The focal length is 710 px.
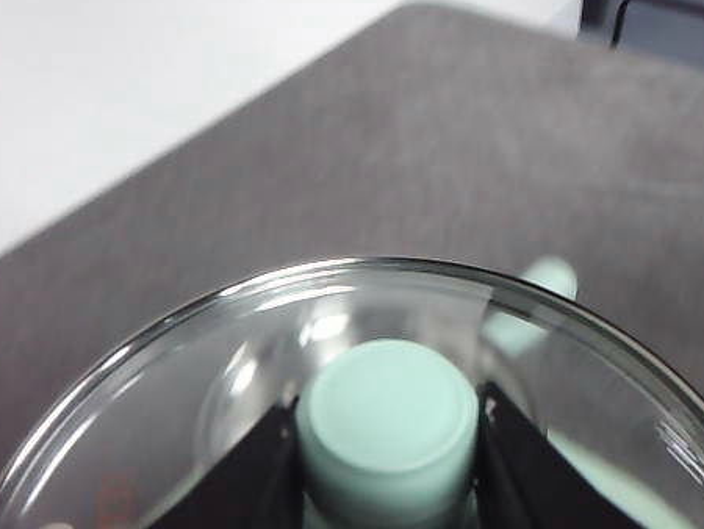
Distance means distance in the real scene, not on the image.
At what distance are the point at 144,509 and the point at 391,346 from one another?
0.079 m

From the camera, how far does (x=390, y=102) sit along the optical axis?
0.763 meters

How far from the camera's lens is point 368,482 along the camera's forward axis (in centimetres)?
10.4

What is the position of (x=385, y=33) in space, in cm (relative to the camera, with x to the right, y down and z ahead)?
(4.2, -28.9, 87.9)

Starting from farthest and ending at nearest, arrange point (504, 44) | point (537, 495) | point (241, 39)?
1. point (504, 44)
2. point (241, 39)
3. point (537, 495)

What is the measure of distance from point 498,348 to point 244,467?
0.107 metres

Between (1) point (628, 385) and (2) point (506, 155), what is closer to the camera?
(1) point (628, 385)

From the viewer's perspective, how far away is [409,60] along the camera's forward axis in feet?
2.713

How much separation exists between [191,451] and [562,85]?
0.700m

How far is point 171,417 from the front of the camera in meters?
0.177

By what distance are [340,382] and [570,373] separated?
8.7cm

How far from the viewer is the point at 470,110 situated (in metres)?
0.747

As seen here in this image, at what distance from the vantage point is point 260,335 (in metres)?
0.193

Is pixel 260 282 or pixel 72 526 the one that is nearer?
pixel 72 526

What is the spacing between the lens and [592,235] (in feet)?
1.979

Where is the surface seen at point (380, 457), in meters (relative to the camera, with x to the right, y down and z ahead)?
(0.004, 0.028, 0.105)

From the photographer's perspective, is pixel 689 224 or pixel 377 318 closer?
pixel 377 318

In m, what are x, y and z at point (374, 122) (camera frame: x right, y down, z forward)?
(0.024, -0.148, 0.737)

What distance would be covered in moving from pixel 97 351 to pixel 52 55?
242mm

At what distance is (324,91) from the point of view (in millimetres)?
785

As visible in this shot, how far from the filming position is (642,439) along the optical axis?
0.168 metres

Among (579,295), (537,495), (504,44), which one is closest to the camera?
(537,495)

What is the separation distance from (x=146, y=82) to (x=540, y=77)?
42.3cm
